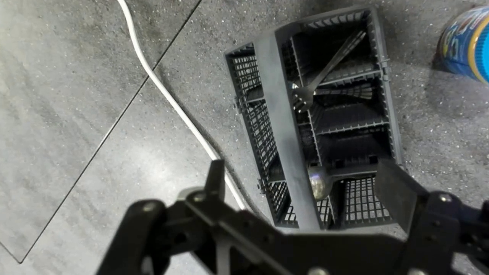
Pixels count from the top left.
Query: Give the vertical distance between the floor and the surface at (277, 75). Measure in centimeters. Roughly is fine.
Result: 22
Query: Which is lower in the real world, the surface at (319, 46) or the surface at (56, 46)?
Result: surface at (56, 46)
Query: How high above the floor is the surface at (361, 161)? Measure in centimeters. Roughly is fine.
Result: 9
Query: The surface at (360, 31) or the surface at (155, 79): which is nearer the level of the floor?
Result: surface at (155, 79)
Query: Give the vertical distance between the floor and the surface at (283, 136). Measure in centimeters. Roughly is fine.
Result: 22
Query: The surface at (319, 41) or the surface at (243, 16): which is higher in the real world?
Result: surface at (319, 41)
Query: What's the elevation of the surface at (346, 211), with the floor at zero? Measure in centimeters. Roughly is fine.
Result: 10
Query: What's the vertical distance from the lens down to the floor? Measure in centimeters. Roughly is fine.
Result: 40
